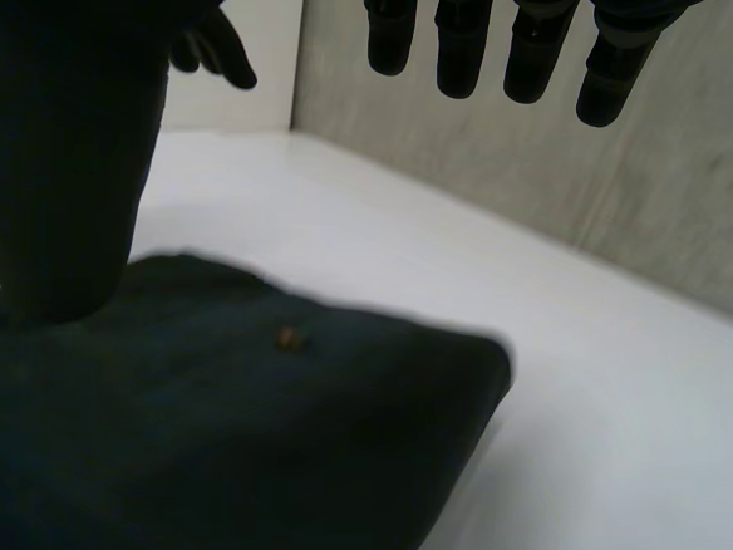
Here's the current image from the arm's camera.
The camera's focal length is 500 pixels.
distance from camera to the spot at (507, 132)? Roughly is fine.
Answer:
65 centimeters
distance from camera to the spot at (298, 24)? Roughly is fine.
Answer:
84 centimeters
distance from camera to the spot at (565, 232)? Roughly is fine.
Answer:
63 centimeters
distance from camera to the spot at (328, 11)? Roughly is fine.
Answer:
81 centimeters
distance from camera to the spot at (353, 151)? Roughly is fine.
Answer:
85 centimeters
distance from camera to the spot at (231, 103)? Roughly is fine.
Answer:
82 centimeters
